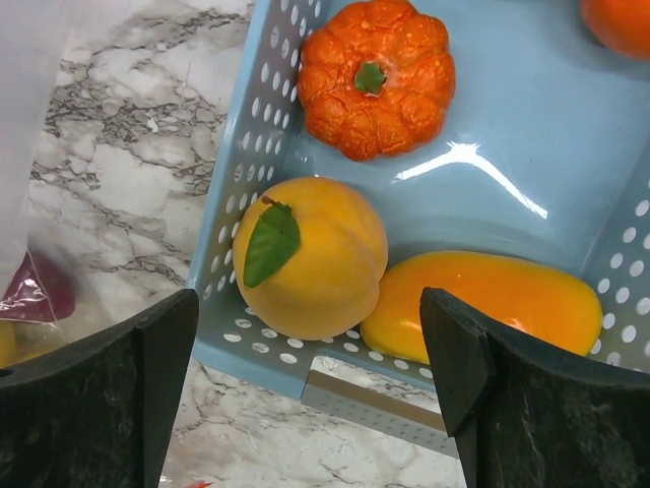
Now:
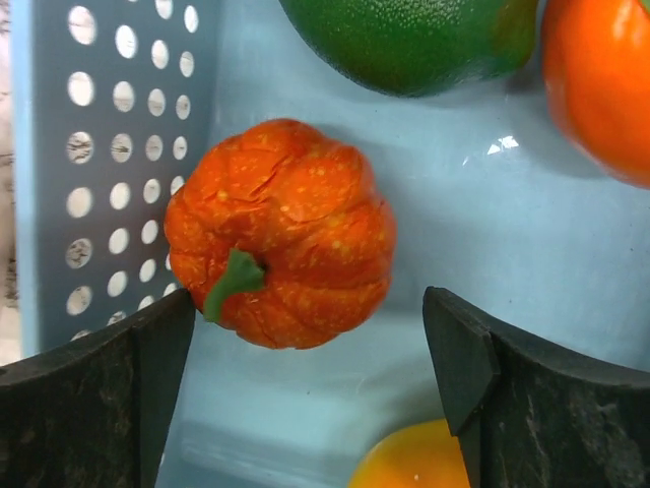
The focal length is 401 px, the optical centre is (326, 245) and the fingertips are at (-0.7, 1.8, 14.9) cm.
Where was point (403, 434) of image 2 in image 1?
[447, 252]
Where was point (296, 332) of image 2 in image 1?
[394, 127]
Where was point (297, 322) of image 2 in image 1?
[397, 119]
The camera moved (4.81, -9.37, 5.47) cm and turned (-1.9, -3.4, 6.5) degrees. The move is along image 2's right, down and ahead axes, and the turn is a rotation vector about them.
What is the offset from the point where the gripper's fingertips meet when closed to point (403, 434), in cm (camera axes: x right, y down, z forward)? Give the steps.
In image 1: (447, 252)
Lens distortion: small
With the camera's turn undone = (447, 252) rotated by (1.9, 3.4, -6.5) degrees = (473, 223)
Disparity in y = 223 - 434 = -211 px
Pixels from centre = 223 - 245 = -22 px
Depth = (focal length · move down - pixels from centre · move ahead) / disparity = (401 · (-9.37) - (-22) · 5.47) / (-211) = (-3757.37 - (-120.34)) / (-211) = -3637.03 / (-211) = 17.2 cm
Right of the camera = (x - centre x) · depth / focal length = (403 - 326) · 17.2 / 401 = 3.3 cm
Down from the camera = (y - centre y) · depth / focal length = (434 - 245) · 17.2 / 401 = 8.1 cm
Offset = (right, down, depth) - fingertips = (3.3, 8.1, 17.2) - (-0.7, 1.8, 14.9) = (4.0, 6.3, 2.3) cm
Is that point where the fingertips would close? no
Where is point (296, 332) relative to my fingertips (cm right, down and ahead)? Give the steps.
In image 1: (394, 127)
Lens distortion: small
With the camera's turn undone = (394, 127) rotated by (1.9, 3.4, -6.5) degrees = (405, 103)
Disparity in y = 103 - 332 = -229 px
Pixels from centre = 103 - 245 = -142 px
Depth = (focal length · move down - pixels from centre · move ahead) / disparity = (401 · (-9.37) - (-142) · 5.47) / (-229) = (-3757.37 - (-776.74)) / (-229) = -2980.63 / (-229) = 13.0 cm
Right of the camera = (x - centre x) · depth / focal length = (296 - 326) · 13.0 / 401 = -1.0 cm
Down from the camera = (y - centre y) · depth / focal length = (332 - 245) · 13.0 / 401 = 2.8 cm
Offset = (right, down, depth) - fingertips = (-1.0, 2.8, 13.0) - (-0.7, 1.8, 14.9) = (-0.3, 1.0, -1.9) cm
Is that point where the fingertips would close? yes
